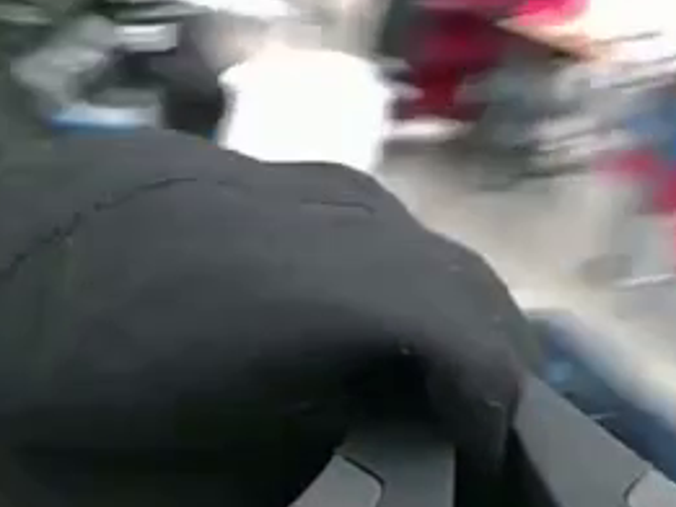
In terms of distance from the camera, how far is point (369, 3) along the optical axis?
4.826 meters

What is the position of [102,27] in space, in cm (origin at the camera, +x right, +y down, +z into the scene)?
(-10.6, -10.2, 38.3)

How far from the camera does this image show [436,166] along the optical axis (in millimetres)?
4633

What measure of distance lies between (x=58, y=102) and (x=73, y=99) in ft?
0.039

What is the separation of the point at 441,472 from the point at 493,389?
20 millimetres

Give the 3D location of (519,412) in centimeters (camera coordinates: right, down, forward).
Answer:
(1.9, 1.7, 8.6)

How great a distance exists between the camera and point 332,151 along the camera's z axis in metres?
1.931

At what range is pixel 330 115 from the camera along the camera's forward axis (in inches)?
75.58

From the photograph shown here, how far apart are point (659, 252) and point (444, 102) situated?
182.2 centimetres

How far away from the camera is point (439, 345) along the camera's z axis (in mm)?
91

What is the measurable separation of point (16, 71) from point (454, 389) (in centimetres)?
31.4

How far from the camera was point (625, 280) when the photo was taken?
3.654 meters

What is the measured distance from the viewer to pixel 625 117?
380.2 cm

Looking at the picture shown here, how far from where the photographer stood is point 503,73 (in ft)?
15.560

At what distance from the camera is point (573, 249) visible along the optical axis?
3.908 metres

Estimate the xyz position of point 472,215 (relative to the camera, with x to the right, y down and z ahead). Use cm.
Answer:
(65.7, -18.2, 403.4)
